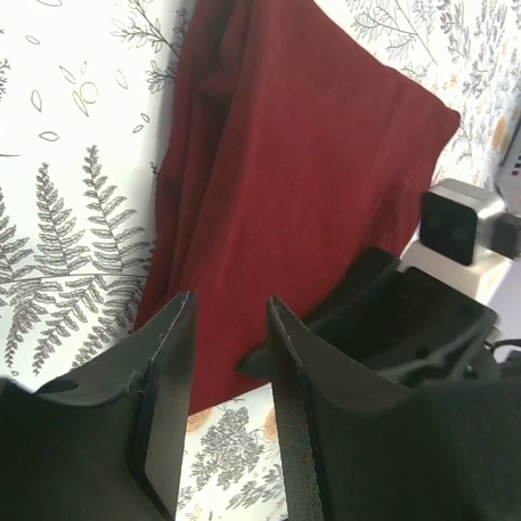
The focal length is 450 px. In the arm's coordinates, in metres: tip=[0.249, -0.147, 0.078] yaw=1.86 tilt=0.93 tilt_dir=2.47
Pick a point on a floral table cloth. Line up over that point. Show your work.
Floral table cloth: pixel (24, 87)
Going straight down, the gripper lands at: (118, 254)
Offset right in the picture ≈ -0.029 m
Offset up in the picture ≈ 0.067 m
Picture right, in the arm's axes = (cos(yaw), sin(yaw)) = (cos(1.86), sin(1.86)) = (-0.285, 0.958)
Picture up, in the arm's axes = (-sin(yaw), cos(yaw)) = (-0.958, -0.285)
Move = offset right * picture right + offset up * picture up = -0.029 * (-0.285, 0.958) + 0.067 * (-0.958, -0.285) = (-0.056, -0.047) m
New position = tip + move = (0.249, -0.147) + (-0.056, -0.047) = (0.193, -0.194) m
Distance to move = sqrt((-0.056)^2 + (-0.047)^2) = 0.073 m
Lined up before moving (within 0.02 m)? 0.073 >= 0.02, so no
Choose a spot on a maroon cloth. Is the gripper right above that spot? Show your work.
Maroon cloth: pixel (300, 162)
Going straight down, the gripper lands at: (118, 254)
Offset right in the picture ≈ 0.094 m
Offset up in the picture ≈ 0.027 m
Picture right, in the arm's axes = (cos(yaw), sin(yaw)) = (cos(1.86), sin(1.86)) = (-0.285, 0.958)
Picture up, in the arm's axes = (-sin(yaw), cos(yaw)) = (-0.958, -0.285)
Move = offset right * picture right + offset up * picture up = 0.094 * (-0.285, 0.958) + 0.027 * (-0.958, -0.285) = (-0.053, 0.082) m
New position = tip + move = (0.249, -0.147) + (-0.053, 0.082) = (0.196, -0.065) m
Distance to move = sqrt((-0.053)^2 + 0.082^2) = 0.098 m
Lined up (within 0.02 m)? 0.098 >= 0.02, so no
